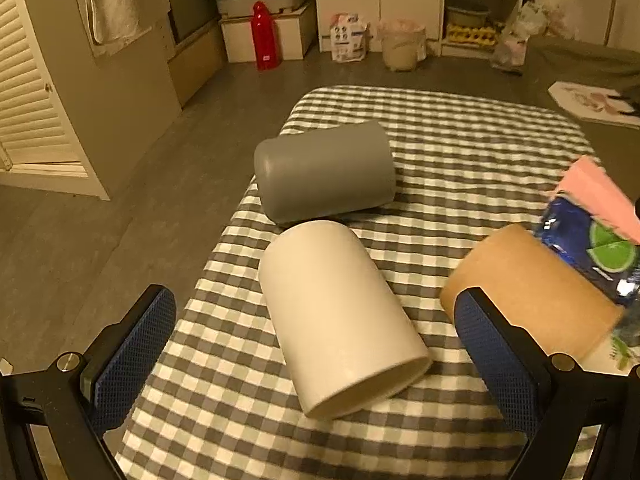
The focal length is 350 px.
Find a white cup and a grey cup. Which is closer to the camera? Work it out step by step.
White cup: at (338, 318), depth ≈ 15.1 cm
Grey cup: at (324, 171), depth ≈ 24.7 cm
Compare the depths: 15.1 < 24.7
Closer: white cup
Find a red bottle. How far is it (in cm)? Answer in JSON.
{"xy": [266, 35], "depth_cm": 170.2}
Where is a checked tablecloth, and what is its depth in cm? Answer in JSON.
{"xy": [467, 150], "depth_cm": 34.2}
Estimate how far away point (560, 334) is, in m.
0.113
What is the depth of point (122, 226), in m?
1.002
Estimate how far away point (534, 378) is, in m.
0.059
